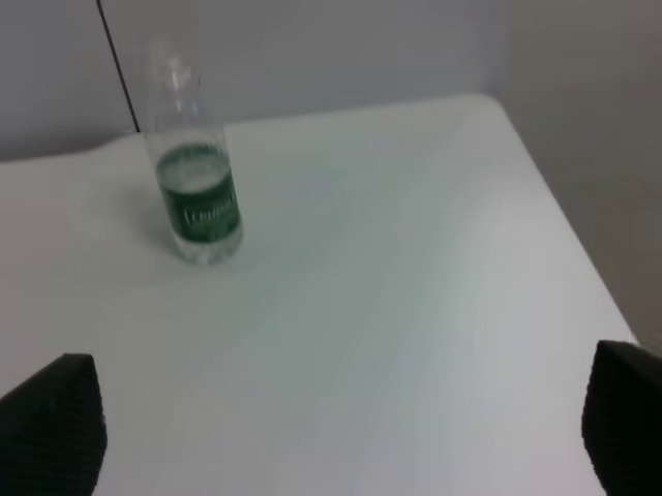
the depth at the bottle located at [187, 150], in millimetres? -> Approx. 464 mm.
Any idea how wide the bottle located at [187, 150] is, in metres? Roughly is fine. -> Approx. 0.06 m.
